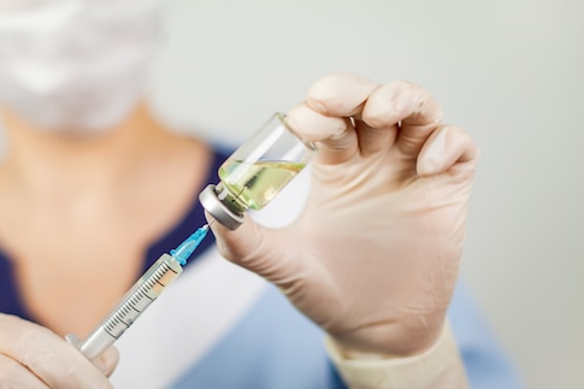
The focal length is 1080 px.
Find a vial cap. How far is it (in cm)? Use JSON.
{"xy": [219, 208], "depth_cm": 42.1}
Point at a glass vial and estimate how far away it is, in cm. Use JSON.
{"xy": [257, 172], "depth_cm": 42.8}
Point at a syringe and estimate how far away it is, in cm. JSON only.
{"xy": [139, 298], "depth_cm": 45.0}
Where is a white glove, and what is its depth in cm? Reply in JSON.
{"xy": [379, 259], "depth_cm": 47.4}
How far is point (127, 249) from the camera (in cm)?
62.5
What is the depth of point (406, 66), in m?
0.625
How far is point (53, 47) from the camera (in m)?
0.584
